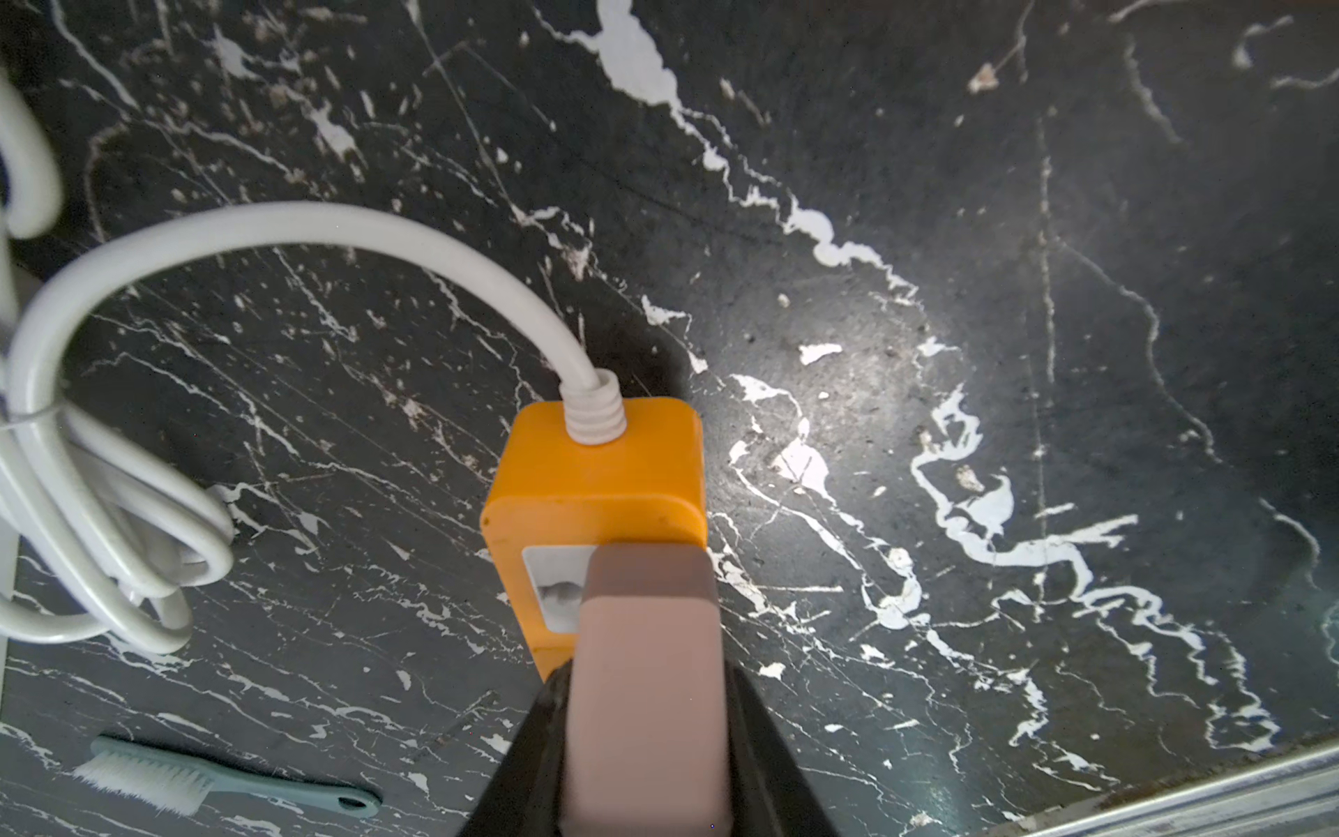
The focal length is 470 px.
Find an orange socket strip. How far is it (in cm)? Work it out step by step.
Pixel: (594, 472)
Edge pixels: (486, 542), (706, 530)
Span in pixels = √((706 - 486)² + (542 - 530)²) = 220 px
Actual span ≈ 4.7 cm
Distance from the camera = focal length × actual span / span in pixels = 470 × 4.7 / 220 = 10.0 cm
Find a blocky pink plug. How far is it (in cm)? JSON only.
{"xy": [650, 688], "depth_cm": 7.8}
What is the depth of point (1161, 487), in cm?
13.8
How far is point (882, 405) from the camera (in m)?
0.131
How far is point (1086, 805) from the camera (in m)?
0.235
